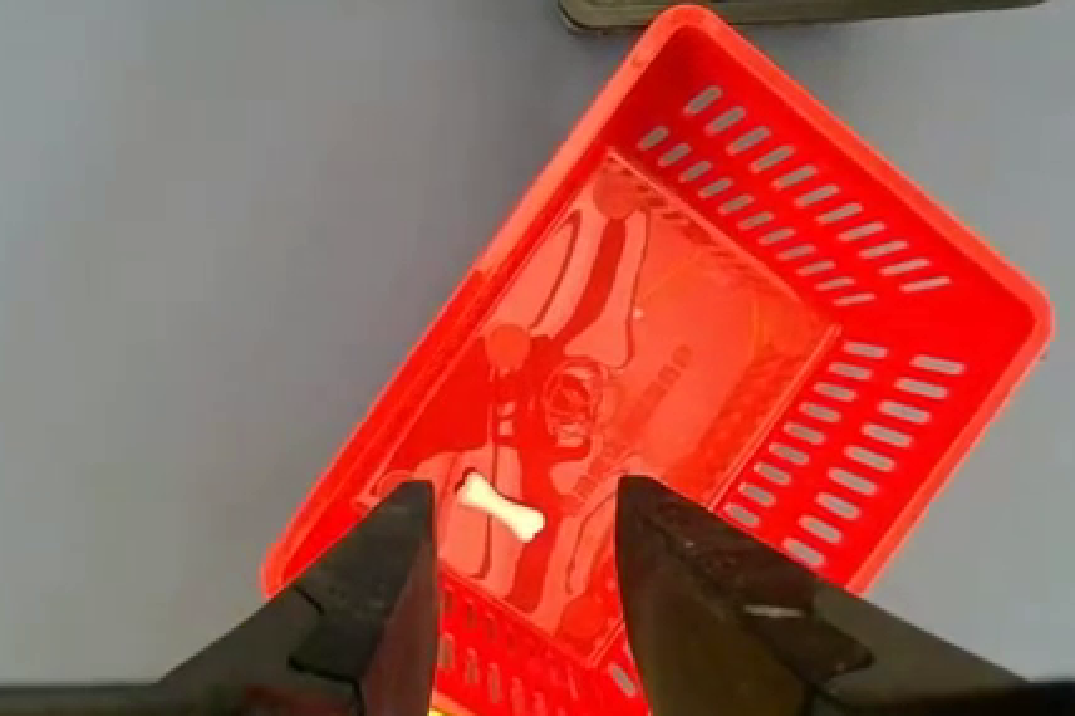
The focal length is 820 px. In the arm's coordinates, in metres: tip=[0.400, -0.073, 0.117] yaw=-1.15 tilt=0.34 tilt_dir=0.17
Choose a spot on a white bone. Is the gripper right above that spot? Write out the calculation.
White bone: at (506, 516)
Spot straight below the gripper: (445, 446)
Offset right in the picture ≈ 0.017 m
Offset up in the picture ≈ -0.019 m
Picture right, in the arm's axes = (cos(yaw), sin(yaw)) = (cos(-1.15), sin(-1.15)) = (0.408, -0.913)
Picture up, in the arm's axes = (-sin(yaw), cos(yaw)) = (0.913, 0.408)
Move = offset right × picture right + offset up × picture up = 0.017 × (0.408, -0.913) + (-0.019) × (0.913, 0.408) = (-0.010, -0.023) m
New position = tip + move = (0.400, -0.073) + (-0.010, -0.023) = (0.390, -0.096) m
Length of the move = √((-0.010)² + (-0.023)²) = 0.025 m
Lined up (within 0.02 m)? 0.025 ≥ 0.02, so no
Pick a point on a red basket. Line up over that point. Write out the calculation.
Red basket: at (699, 340)
Spot straight below the gripper: (445, 446)
Offset right in the picture ≈ 0.071 m
Offset up in the picture ≈ 0.029 m
Picture right, in the arm's axes = (cos(yaw), sin(yaw)) = (cos(-1.15), sin(-1.15)) = (0.408, -0.913)
Picture up, in the arm's axes = (-sin(yaw), cos(yaw)) = (0.913, 0.408)
Move = offset right × picture right + offset up × picture up = 0.071 × (0.408, -0.913) + 0.029 × (0.913, 0.408) = (0.055, -0.053) m
New position = tip + move = (0.400, -0.073) + (0.055, -0.053) = (0.455, -0.126) m
Length of the move = √(0.055² + (-0.053)²) = 0.076 m
Already lined up (within 0.02 m)? 0.076 ≥ 0.02, so no
